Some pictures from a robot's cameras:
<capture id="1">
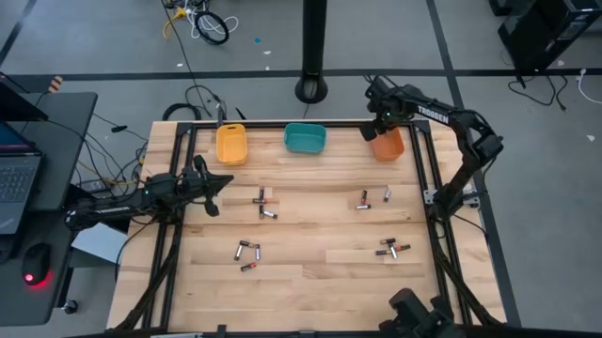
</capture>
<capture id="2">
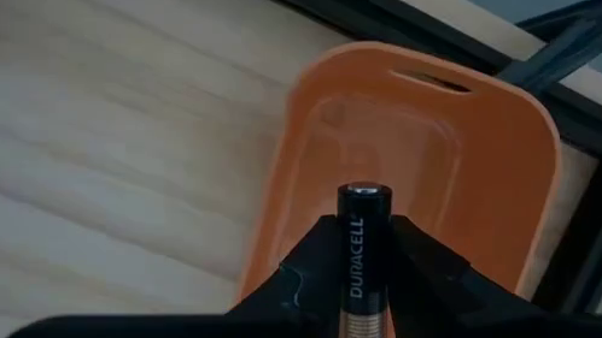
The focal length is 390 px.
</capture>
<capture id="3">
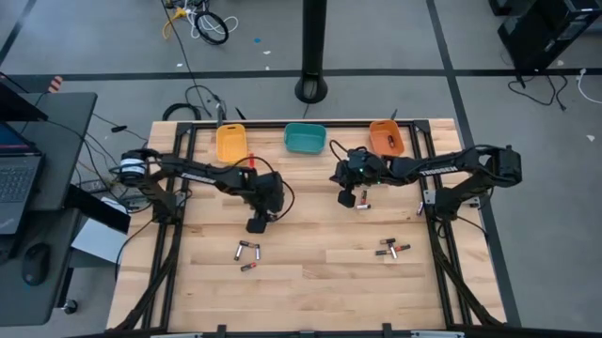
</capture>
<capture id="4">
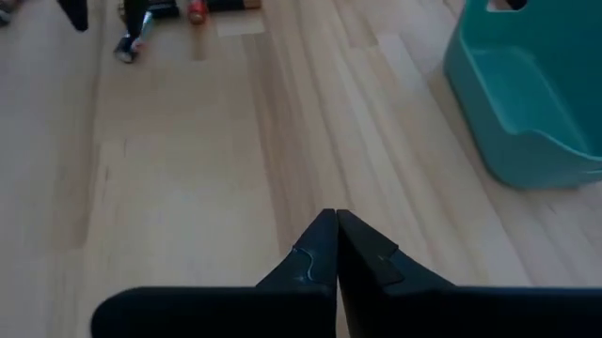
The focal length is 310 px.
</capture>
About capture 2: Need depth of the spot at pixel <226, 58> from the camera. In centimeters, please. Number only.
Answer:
18.5
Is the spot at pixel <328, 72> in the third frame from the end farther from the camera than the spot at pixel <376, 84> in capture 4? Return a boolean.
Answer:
false
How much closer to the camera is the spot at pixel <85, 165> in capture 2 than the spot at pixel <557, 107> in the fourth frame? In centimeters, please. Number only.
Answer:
5.4
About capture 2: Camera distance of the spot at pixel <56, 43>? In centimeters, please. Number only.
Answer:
18.0
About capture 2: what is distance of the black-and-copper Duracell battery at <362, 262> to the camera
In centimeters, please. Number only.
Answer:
9.6
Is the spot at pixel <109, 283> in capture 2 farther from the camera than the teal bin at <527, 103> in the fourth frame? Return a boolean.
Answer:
false
